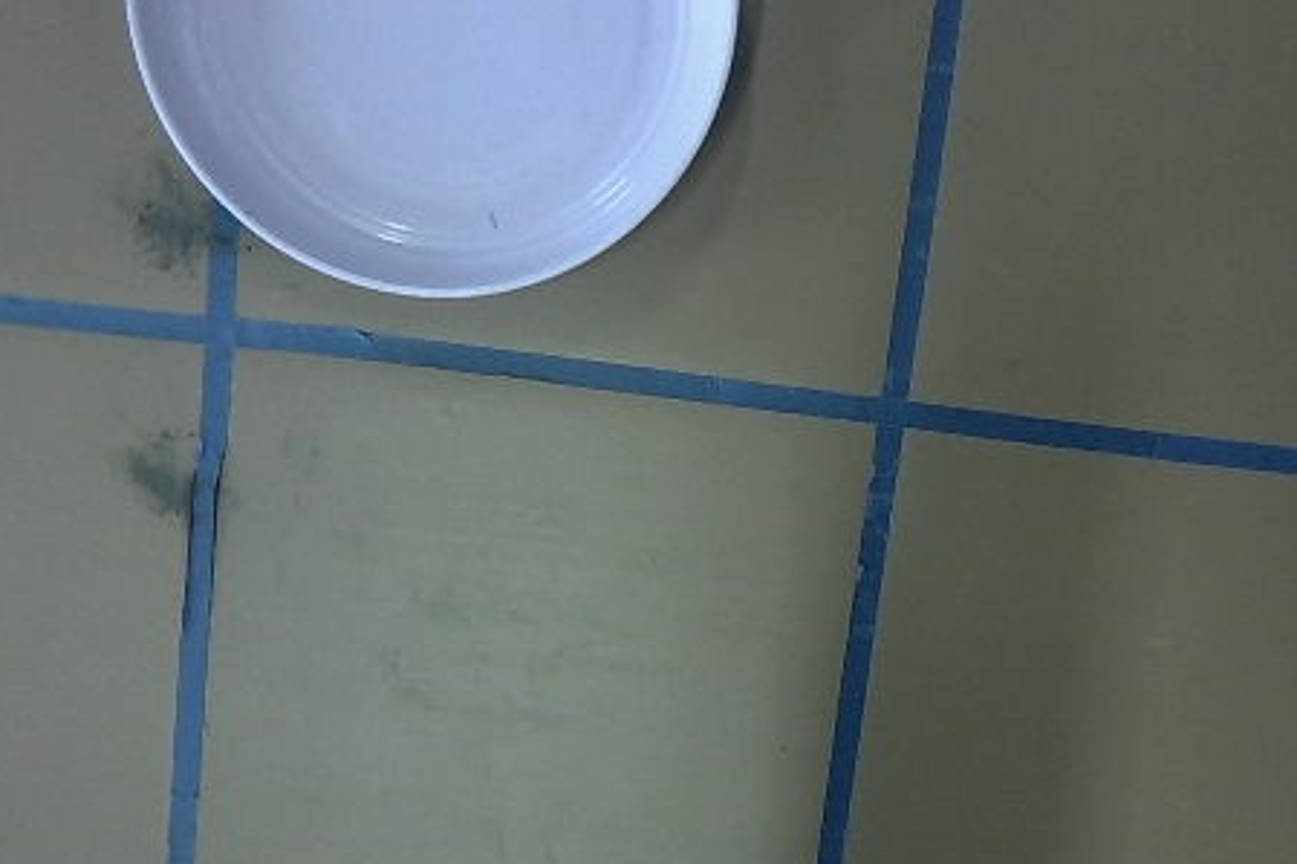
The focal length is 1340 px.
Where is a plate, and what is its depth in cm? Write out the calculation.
Location: (431, 36)
Edges: (137, 54), (729, 54)
Apparent span = 729 - 137 = 592 px
Real span ≈ 19.3 cm
Distance from the camera = focal length × real span / apparent span = 1340 × 19.3 / 592 = 43.7 cm
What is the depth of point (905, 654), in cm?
49.7
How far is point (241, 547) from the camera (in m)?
0.484
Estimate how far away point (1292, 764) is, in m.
0.508
